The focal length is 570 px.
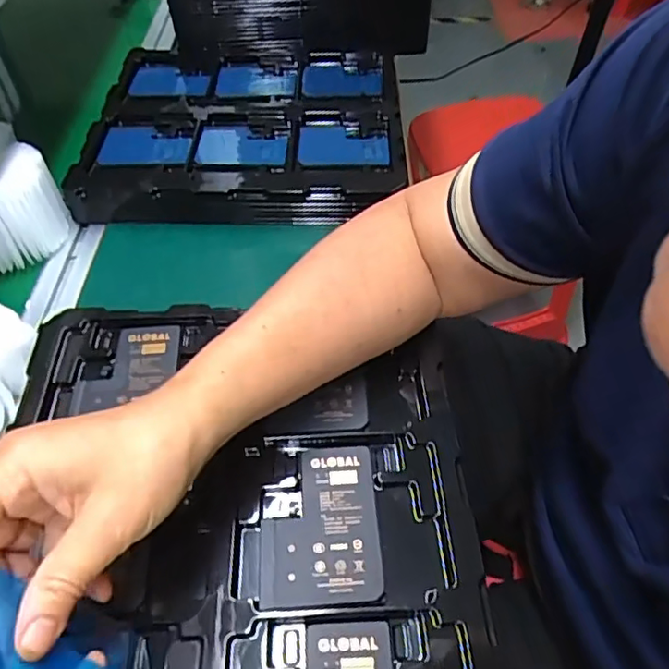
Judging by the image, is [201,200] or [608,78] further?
[201,200]

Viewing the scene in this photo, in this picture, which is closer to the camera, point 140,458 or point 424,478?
point 140,458

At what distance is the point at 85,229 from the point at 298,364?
0.334 m

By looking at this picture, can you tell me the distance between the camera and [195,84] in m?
0.644

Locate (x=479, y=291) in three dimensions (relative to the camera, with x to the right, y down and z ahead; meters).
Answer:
(0.095, -0.028, 0.376)

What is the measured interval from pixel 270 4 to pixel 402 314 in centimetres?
48.9

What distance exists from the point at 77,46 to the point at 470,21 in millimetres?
1535

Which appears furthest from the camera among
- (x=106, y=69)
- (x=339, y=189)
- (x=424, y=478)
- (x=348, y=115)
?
(x=106, y=69)

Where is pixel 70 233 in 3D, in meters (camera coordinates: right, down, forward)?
(-0.251, -0.097, 0.544)

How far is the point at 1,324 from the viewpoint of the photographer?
41.5 centimetres

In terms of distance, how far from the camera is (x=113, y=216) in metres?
0.544

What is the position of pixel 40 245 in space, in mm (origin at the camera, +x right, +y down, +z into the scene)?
(-263, -80, 510)

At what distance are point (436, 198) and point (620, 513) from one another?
20.9 centimetres

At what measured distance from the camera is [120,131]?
0.586 meters

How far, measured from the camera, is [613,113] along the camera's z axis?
0.252 meters

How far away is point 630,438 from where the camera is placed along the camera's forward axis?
0.276 metres

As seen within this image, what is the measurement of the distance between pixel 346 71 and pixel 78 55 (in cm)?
51.0

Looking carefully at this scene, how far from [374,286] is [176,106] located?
1.304 feet

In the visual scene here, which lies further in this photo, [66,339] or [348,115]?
[348,115]

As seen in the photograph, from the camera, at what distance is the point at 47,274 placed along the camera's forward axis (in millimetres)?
517

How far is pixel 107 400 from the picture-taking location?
1.235 feet

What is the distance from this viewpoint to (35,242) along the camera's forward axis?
0.506 m

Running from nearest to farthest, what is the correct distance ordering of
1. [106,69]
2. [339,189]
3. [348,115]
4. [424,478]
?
[424,478] < [339,189] < [348,115] < [106,69]
